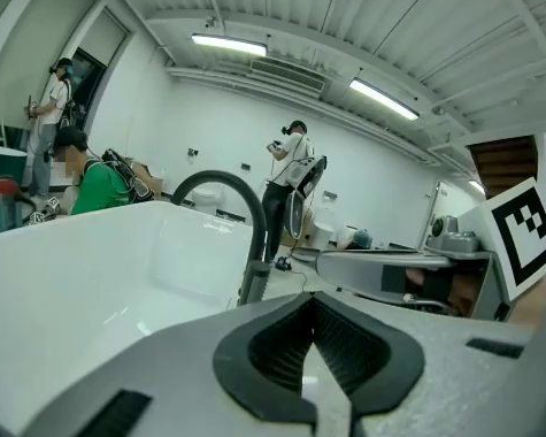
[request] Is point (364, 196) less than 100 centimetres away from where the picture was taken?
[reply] No
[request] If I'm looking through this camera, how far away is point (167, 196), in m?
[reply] 3.660
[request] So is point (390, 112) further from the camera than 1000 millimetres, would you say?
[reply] Yes
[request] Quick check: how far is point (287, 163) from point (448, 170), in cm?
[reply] 479.3
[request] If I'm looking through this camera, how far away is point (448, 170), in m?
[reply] 3.113
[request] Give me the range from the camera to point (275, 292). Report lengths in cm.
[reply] 159.0
